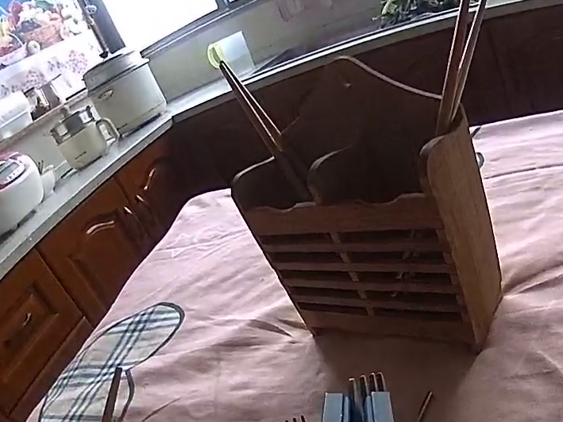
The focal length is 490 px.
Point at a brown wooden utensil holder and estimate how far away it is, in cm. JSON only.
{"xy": [408, 266], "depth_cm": 28.8}
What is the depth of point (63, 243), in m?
1.125
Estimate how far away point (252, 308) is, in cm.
44.1
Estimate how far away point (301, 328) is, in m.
0.398
